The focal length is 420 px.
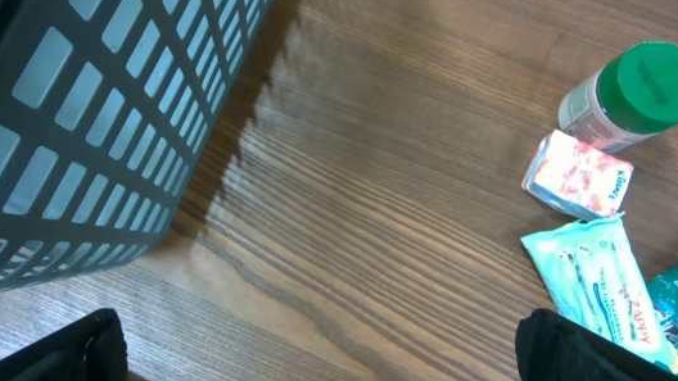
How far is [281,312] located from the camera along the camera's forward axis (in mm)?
347

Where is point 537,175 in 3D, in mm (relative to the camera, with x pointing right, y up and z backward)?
(166, 13, -352)

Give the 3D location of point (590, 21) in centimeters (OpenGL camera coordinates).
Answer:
(25.0, 16.9, -41.5)

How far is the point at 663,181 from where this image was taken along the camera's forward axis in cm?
38.0

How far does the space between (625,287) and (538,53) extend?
22.5cm

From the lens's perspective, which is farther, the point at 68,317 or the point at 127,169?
the point at 68,317

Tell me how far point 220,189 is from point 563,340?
323 mm

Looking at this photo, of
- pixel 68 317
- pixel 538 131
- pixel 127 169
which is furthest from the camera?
pixel 538 131

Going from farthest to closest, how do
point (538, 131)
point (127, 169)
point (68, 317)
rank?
1. point (538, 131)
2. point (68, 317)
3. point (127, 169)

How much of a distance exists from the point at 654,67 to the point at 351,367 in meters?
0.324

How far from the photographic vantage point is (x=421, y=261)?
35.9cm

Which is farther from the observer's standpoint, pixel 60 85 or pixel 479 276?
pixel 479 276

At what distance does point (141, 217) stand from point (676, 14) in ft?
1.727

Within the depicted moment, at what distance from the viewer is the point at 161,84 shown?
220mm

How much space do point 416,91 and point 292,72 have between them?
0.392ft

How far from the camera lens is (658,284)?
1.136ft

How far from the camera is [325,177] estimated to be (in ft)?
1.224

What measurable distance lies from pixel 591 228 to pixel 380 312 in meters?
0.184

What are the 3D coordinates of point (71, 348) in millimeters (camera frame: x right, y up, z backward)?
(-50, -29, -76)

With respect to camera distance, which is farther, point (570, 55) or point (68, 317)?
point (570, 55)

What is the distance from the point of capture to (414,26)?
1.342 feet

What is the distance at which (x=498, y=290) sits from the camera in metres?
0.355

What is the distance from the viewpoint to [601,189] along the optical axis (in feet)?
1.140
